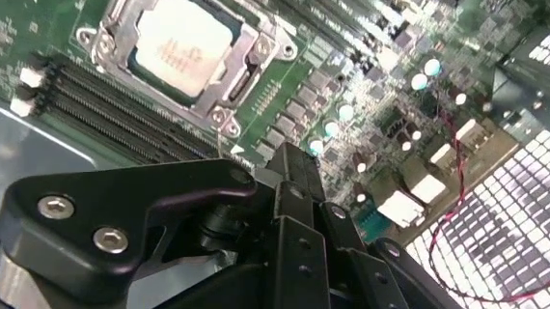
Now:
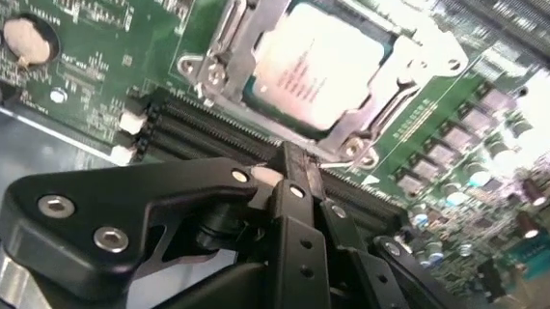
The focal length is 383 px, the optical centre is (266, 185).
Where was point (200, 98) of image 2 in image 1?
[94, 64]
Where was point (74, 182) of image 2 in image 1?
on the gripper
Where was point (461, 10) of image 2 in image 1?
[289, 10]
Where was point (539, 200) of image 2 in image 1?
[361, 166]
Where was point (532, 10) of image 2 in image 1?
[335, 15]
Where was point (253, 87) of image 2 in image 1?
[136, 56]
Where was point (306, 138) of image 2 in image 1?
[181, 105]
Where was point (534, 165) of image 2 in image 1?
[358, 140]
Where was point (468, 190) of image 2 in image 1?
hidden
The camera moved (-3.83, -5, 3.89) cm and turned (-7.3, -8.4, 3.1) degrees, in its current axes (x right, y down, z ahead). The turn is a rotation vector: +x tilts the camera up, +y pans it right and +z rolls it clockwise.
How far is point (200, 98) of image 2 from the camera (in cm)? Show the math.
In image 1: (94, 64)
Lens distortion: small
Corrected for the turn = (94, 64) rotated by (7.3, 8.4, -3.1) degrees = (144, 24)
Shift in y = 24 - 98 = -74 px
Pixels from centre = 24 - 185 = -161 px
Depth = (focal length × move down - pixels from centre × move ahead) / shift = (383 × (-5) - (-161) × 3.89) / (-74) = (-1915 - (-626.29)) / (-74) = -1288.71 / (-74) = 17.4 cm
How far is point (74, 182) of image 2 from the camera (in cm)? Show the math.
In image 1: it moves with the camera, so can't triangulate
Depth by eye ≈ 7.8 cm
